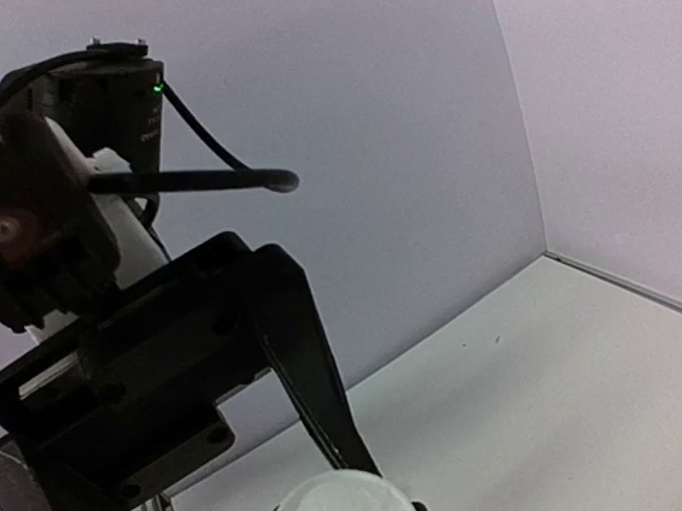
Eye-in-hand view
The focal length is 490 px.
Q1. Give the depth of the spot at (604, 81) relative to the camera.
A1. 21.5 inches.

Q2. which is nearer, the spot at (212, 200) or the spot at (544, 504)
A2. The spot at (544, 504).

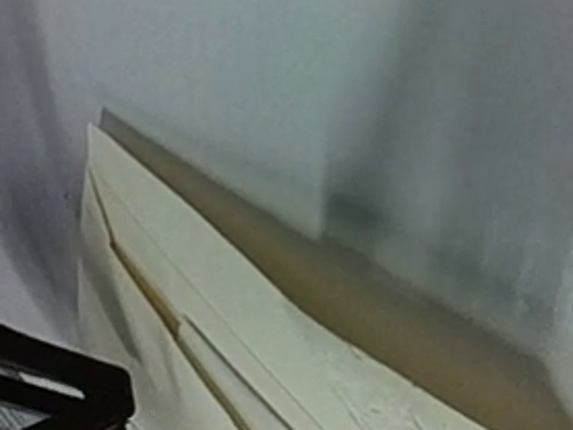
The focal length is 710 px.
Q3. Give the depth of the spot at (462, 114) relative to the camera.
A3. 3.5 inches.

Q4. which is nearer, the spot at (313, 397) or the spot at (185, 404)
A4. The spot at (313, 397).

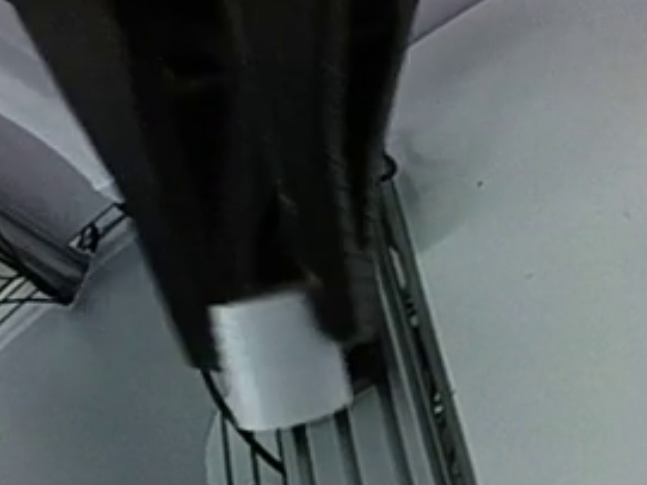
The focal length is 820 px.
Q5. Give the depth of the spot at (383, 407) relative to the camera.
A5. 17.4 inches.

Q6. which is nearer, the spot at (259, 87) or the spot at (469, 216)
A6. The spot at (259, 87).

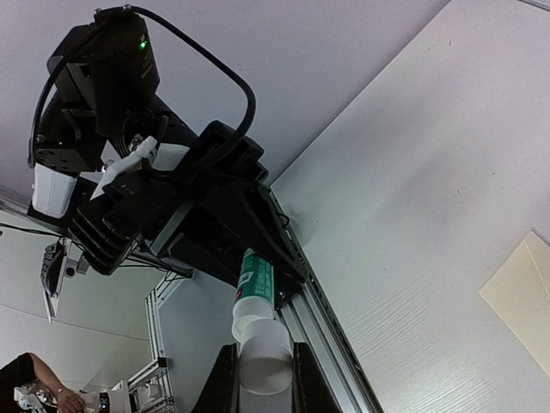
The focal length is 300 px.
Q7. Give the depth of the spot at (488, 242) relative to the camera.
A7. 12.7 inches.

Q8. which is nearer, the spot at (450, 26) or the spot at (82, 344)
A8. The spot at (450, 26).

